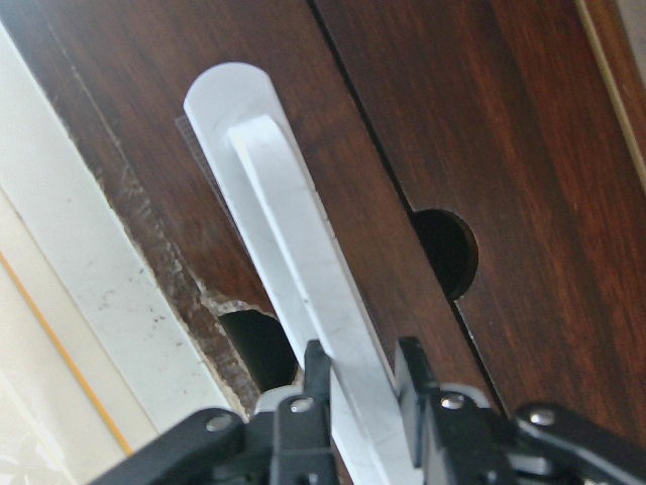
Find the depth of pixel (374,418). Measure in meters. -> Approximately 0.142 m.
Find the depth of pixel (281,64). Measure in meters. -> Approximately 0.164 m.
Find the depth of pixel (555,84). Measure in meters. -> Approximately 0.188 m.
Find the depth of pixel (446,289). Measure in meters. -> Approximately 0.186 m.
Find the depth of pixel (366,217). Measure in meters. -> Approximately 0.176 m.
Find the depth of pixel (558,119). Measure in meters. -> Approximately 0.189 m.
Between pixel (598,92) and pixel (366,217), how far is it in meters? -> Approximately 0.109 m.
